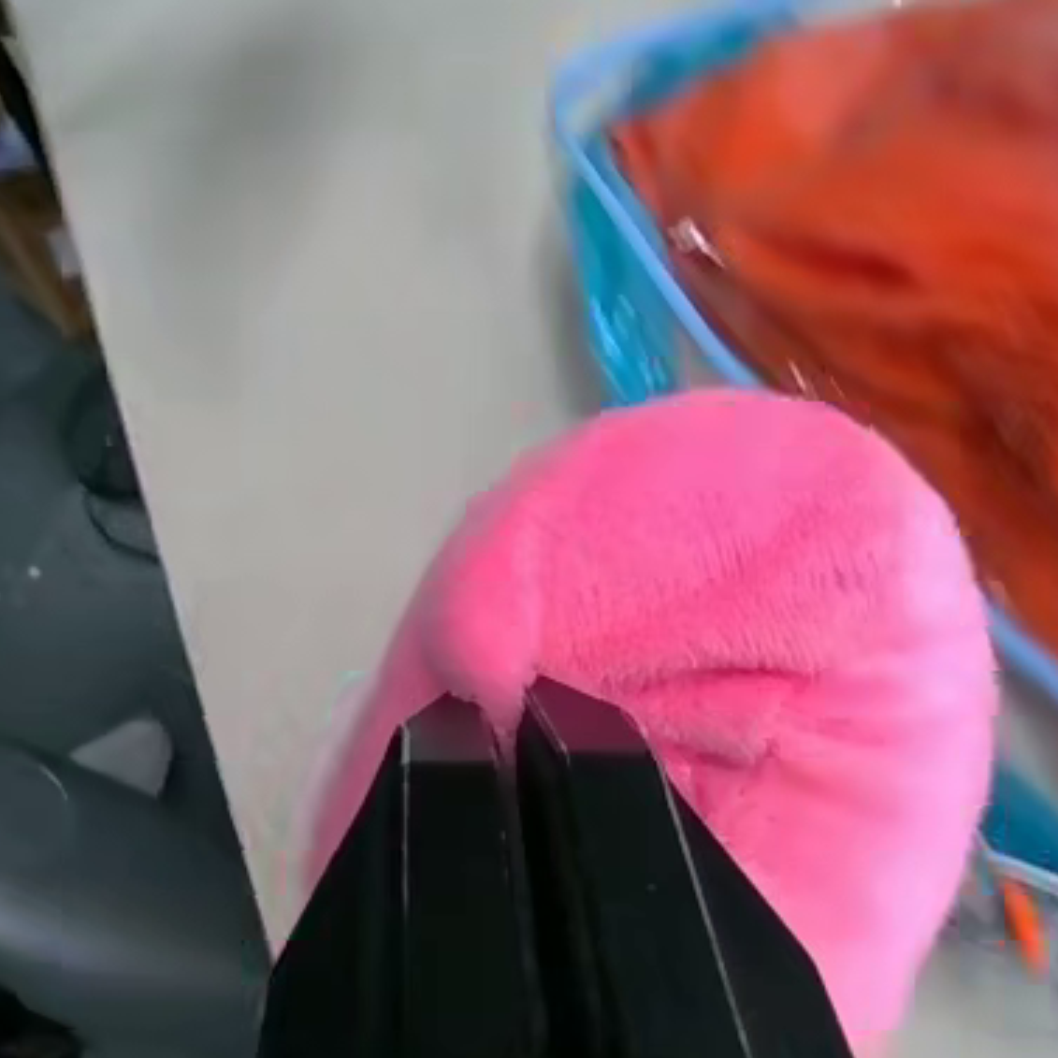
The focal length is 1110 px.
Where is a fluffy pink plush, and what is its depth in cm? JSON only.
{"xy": [759, 627], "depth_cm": 10.0}
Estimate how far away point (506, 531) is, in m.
0.103
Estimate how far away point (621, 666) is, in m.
0.100
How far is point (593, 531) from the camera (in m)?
0.103
